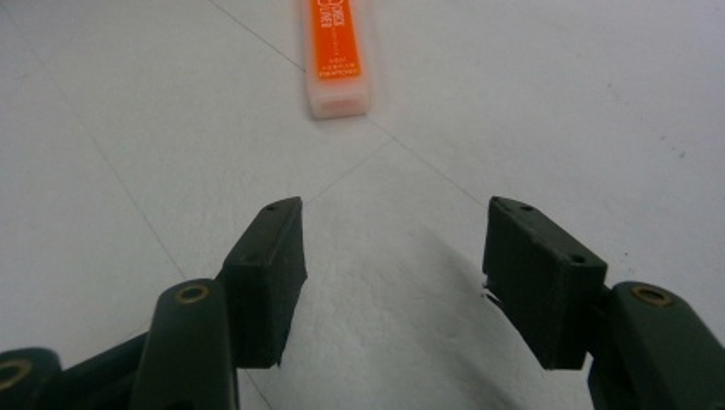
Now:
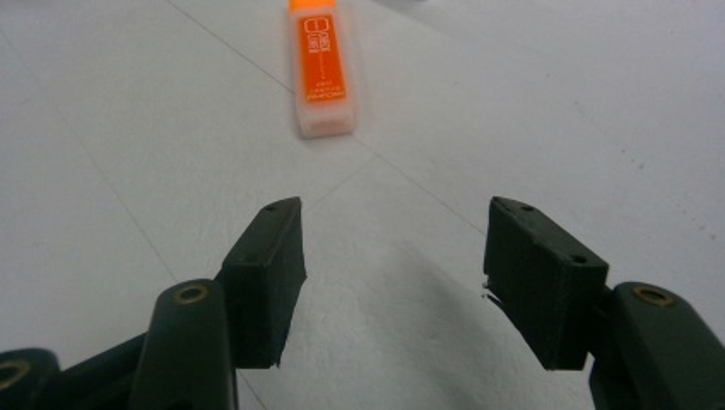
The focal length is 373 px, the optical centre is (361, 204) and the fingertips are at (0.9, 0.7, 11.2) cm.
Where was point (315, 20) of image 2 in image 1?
out of view
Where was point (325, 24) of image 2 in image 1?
out of view
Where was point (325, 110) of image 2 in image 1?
[338, 88]
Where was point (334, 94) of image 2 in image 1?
[348, 72]
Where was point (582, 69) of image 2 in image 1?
[616, 48]
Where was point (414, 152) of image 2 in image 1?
[433, 136]
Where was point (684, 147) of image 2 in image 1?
out of view
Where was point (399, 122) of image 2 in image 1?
[416, 103]
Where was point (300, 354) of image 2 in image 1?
[308, 350]
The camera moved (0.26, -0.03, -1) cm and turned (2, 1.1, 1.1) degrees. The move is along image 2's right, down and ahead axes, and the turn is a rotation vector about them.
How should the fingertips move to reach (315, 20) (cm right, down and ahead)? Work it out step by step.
Match in image 1: out of view, so can't triangulate
Estimated depth ≈ 19.2 cm
Right of the camera = (x − centre x) × depth / focal length = (315 − 361) × 19.2 / 373 = -2.4 cm
Down from the camera = (y − centre y) × depth / focal length = (20 − 204) × 19.2 / 373 = -9.5 cm
Offset = (right, down, depth) − fingertips = (-2.4, -9.5, 19.2) − (0.9, 0.7, 11.2) = (-3.3, -10.2, 8.0) cm
Between the fingers? no
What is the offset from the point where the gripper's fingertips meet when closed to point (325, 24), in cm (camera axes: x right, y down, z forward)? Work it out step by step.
Match in image 1: out of view, so can't triangulate
Estimated depth ≈ 18.9 cm
Right of the camera = (x − centre x) × depth / focal length = (325 − 361) × 18.9 / 373 = -1.8 cm
Down from the camera = (y − centre y) × depth / focal length = (24 − 204) × 18.9 / 373 = -9.1 cm
Offset = (right, down, depth) − fingertips = (-1.8, -9.1, 18.9) − (0.9, 0.7, 11.2) = (-2.7, -9.8, 7.7) cm
Between the fingers? no
